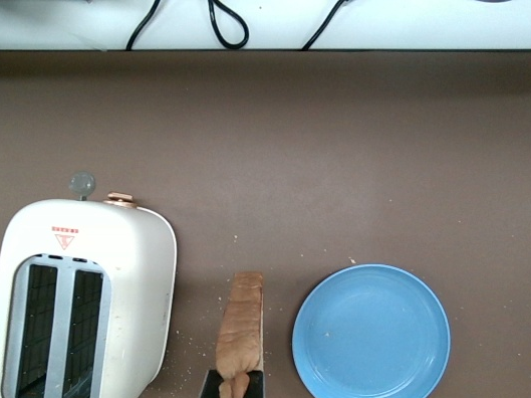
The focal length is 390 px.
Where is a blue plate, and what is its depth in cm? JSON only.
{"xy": [371, 341], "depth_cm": 50.6}
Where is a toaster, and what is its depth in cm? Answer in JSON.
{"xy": [77, 312], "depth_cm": 36.2}
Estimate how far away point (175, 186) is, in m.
0.502
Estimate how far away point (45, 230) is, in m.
0.339
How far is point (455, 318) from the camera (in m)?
0.513
